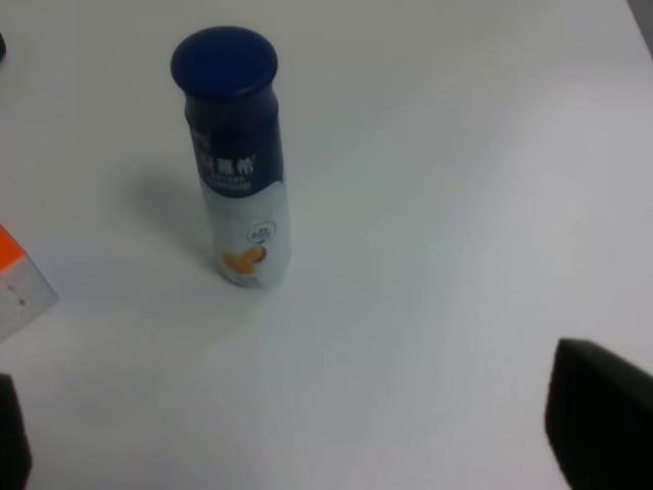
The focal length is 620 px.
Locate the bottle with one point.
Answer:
(237, 164)

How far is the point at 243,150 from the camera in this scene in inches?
11.60

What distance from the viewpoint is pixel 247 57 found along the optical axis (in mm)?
275

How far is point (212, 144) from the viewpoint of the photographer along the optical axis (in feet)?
0.95
